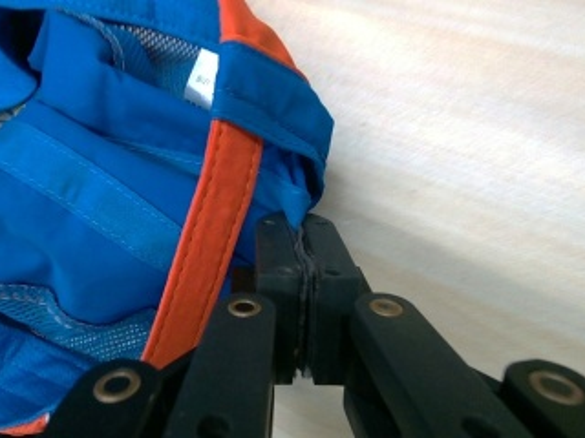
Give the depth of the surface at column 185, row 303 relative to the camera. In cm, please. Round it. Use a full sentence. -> The surface at column 185, row 303 sits 9 centimeters from the camera.
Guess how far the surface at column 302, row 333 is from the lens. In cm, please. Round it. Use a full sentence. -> The surface at column 302, row 333 lies at roughly 8 centimeters from the camera.
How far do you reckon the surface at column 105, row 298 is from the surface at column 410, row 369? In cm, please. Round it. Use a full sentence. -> The Euclidean distance from the surface at column 105, row 298 to the surface at column 410, row 369 measures 9 centimeters.
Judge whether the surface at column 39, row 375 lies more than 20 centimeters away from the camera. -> No.
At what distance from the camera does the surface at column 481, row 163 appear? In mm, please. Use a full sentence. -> The camera sees the surface at column 481, row 163 at a depth of 126 millimeters.
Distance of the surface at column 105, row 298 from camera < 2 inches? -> No.
